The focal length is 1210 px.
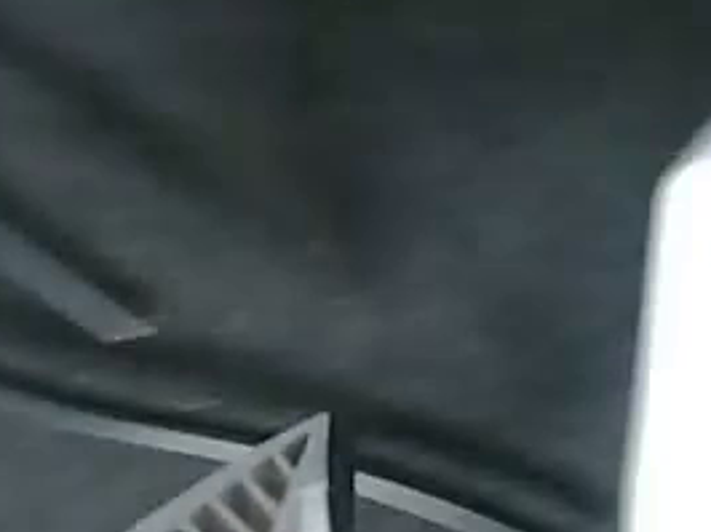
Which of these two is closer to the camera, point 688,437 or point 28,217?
point 688,437

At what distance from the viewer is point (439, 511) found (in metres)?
0.153

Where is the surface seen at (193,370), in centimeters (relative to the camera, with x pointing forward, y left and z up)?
(14.8, 2.0, -1.3)

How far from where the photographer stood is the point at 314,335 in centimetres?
14.5

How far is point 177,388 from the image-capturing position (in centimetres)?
15.0

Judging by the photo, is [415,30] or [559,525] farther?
[559,525]

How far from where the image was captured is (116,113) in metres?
0.137

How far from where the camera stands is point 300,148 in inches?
5.37

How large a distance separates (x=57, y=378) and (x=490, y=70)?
0.065 m

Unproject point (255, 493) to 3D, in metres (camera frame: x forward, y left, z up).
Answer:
(0.112, 0.009, -0.021)

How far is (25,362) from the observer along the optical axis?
150 millimetres

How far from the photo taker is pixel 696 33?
12.8 cm

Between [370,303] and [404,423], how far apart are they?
0.65 inches

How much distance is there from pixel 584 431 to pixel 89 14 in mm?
75

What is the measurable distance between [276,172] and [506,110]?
2.7 centimetres

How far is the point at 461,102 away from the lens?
0.133 metres

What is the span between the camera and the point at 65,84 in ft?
0.446

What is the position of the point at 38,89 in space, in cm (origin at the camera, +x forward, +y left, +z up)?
(13.7, 3.5, 2.0)

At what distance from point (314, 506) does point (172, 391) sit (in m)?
0.042

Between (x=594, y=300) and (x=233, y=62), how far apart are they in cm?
4.9
